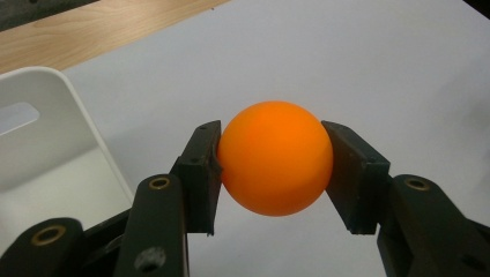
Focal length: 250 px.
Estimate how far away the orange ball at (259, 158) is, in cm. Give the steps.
Physical size: about 4.1 cm
Edge pixels: (218, 158), (332, 158)
Apparent size = 332 - 218 = 114 px
Distance = focal length * physical size / apparent size = 250 * 4.1 / 114 = 9.0 cm
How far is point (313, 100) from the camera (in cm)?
29.5
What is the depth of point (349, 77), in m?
0.319
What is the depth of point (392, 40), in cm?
35.9
